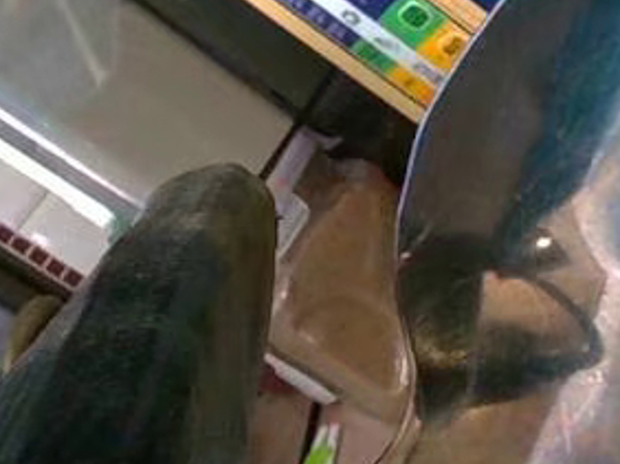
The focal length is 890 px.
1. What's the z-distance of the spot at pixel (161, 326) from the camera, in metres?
It's roughly 0.071 m from the lens.
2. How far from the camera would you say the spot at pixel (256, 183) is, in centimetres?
Somewhere near 9.9 cm.
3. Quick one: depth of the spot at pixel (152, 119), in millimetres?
494 mm, roughly.
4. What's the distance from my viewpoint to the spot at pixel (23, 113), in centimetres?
I'd estimate 49.1 cm.
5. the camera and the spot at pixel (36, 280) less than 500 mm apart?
No
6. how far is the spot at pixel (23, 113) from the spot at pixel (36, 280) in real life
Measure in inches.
Looks like 20.2 in.
